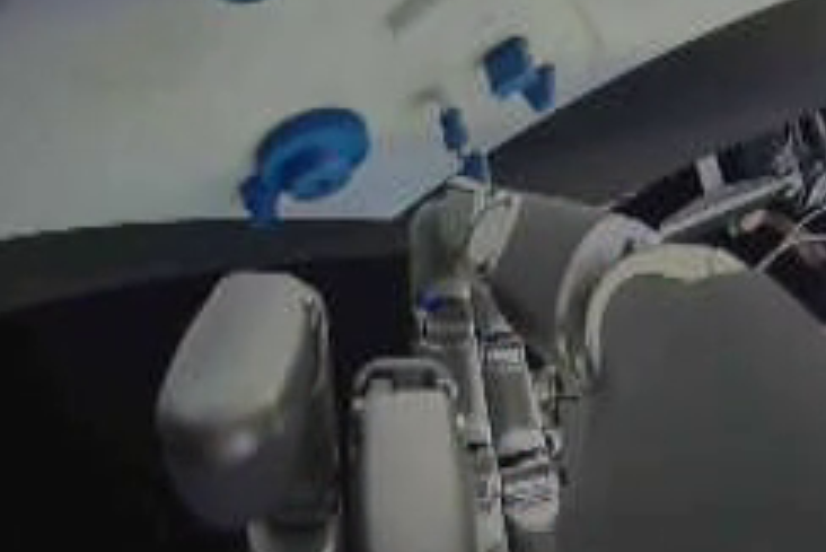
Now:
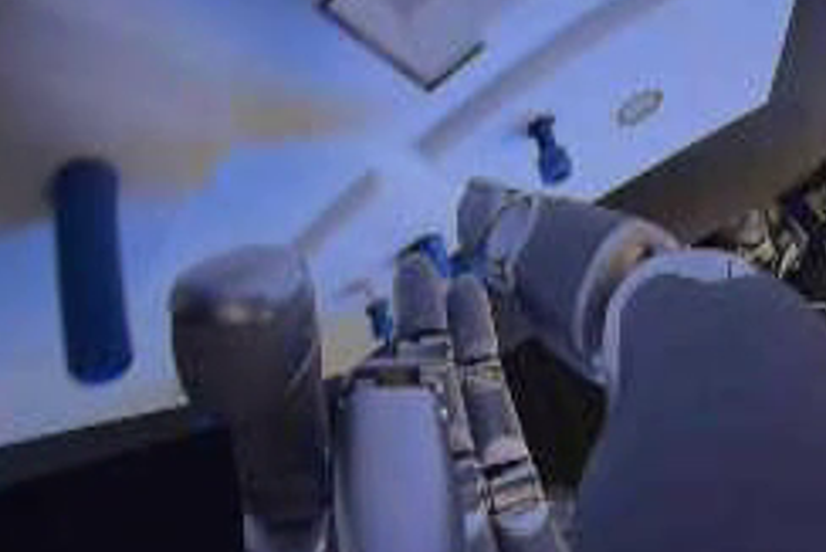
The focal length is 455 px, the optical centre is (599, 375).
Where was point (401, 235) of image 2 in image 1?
[487, 36]
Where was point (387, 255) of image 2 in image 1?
[472, 54]
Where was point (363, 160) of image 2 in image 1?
out of view
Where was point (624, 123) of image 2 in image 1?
out of view
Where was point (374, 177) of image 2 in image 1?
out of view
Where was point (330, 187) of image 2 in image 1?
out of view
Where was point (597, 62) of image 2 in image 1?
out of view
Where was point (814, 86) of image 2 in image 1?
out of view
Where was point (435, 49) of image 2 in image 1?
out of view
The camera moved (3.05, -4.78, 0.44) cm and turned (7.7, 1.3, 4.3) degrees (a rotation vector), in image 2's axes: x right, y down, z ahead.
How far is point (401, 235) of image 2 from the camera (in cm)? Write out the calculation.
Same point in image 1: (487, 36)
Lens distortion: too large to triangulate
Depth ≈ 20.2 cm
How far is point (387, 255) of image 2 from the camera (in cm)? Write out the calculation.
Same point in image 1: (472, 54)
Lens distortion: too large to triangulate
Depth ≈ 21.4 cm
